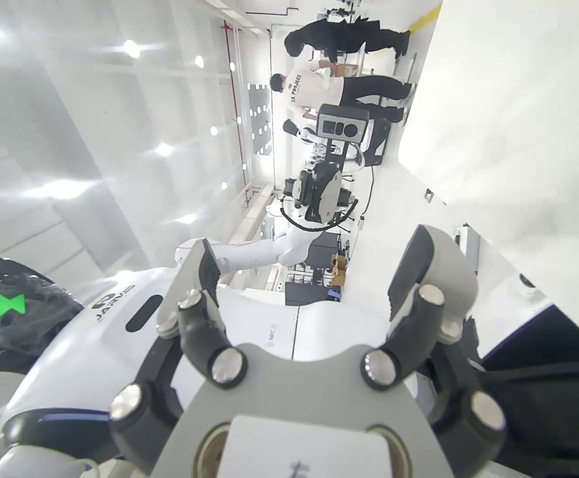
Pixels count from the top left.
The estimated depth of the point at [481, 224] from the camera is one foot.
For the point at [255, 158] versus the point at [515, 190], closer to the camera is the point at [515, 190].
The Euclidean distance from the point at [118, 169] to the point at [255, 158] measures fifteen feet.
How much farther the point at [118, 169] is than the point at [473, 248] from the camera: eight feet.
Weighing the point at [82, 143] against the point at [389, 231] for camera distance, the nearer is the point at [389, 231].
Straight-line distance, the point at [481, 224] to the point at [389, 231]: eight feet.
